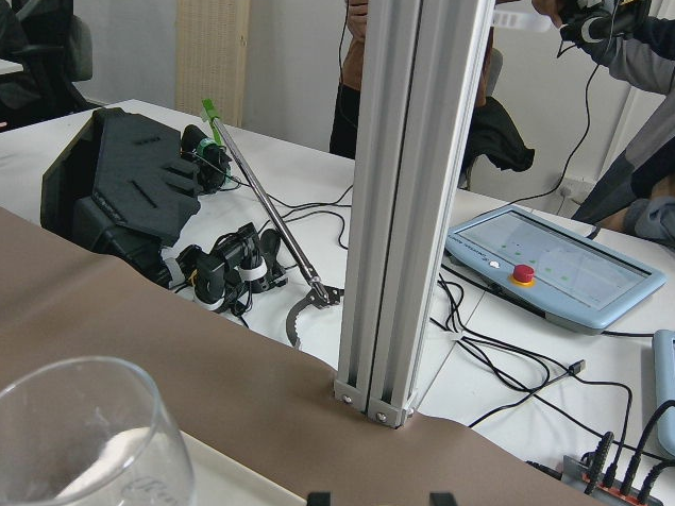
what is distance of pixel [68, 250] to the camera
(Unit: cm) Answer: 61.3 centimeters
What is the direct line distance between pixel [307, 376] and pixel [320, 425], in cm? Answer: 5.4 centimeters
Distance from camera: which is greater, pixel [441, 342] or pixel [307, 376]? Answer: pixel [441, 342]
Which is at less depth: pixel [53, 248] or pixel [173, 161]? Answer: pixel [53, 248]
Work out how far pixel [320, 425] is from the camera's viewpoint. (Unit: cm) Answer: 41.0 centimeters
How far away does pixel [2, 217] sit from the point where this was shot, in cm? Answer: 67.0 centimeters
